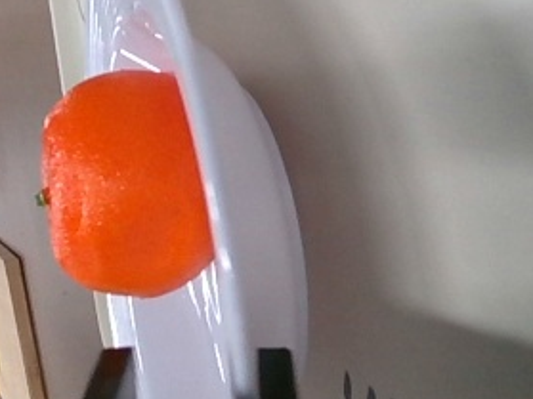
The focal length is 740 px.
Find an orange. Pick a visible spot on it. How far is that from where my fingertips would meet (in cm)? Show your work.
Where the fingertips would meet: pixel (194, 386), depth: about 16.4 cm
Orange: pixel (128, 186), depth: about 20.0 cm
Forward = object depth - fingertip depth = 20.0 - 16.4 = 3.6 cm
Right of the fingertips: about -2.0 cm
Down from the fingertips: about -4.1 cm
Distance = sqrt(forward^2 + right^2 + down^2) = sqrt(3.6^2 + (-2.0)^2 + (-4.1)^2) = 5.8 cm
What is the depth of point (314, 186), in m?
0.220
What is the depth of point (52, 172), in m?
0.219
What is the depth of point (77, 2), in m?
0.408
